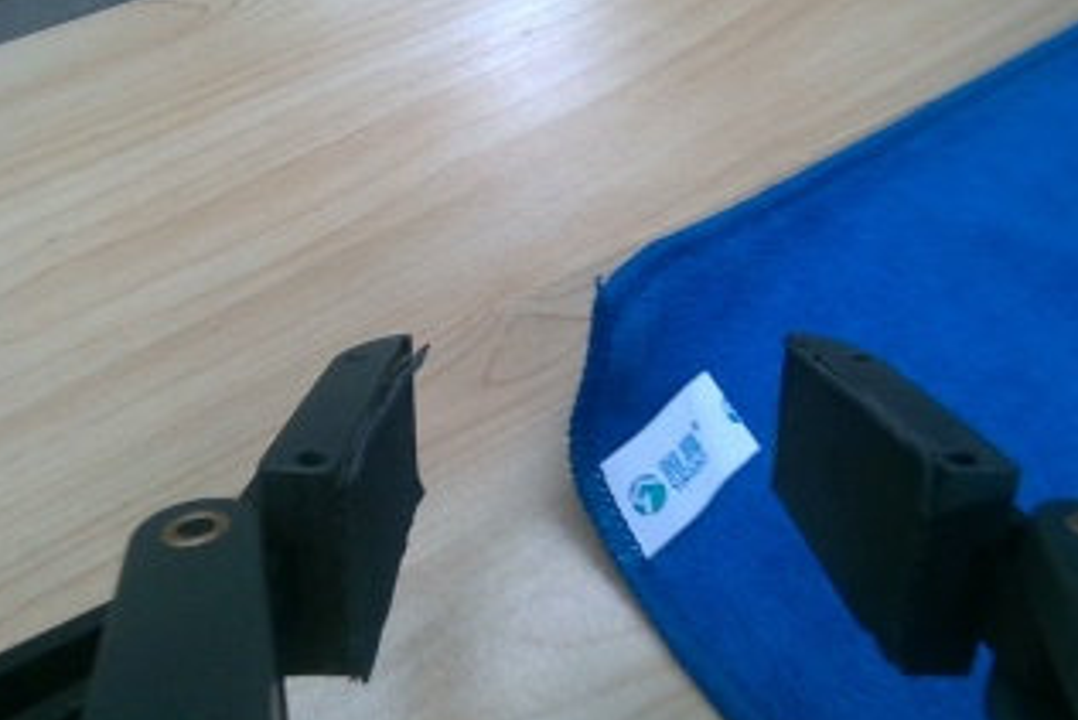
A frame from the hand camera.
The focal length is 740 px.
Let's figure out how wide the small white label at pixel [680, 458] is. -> The physical width of the small white label at pixel [680, 458] comes out to 20 mm.
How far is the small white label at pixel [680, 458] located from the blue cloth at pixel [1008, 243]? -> A straight line from the small white label at pixel [680, 458] to the blue cloth at pixel [1008, 243] would be 111 mm long.
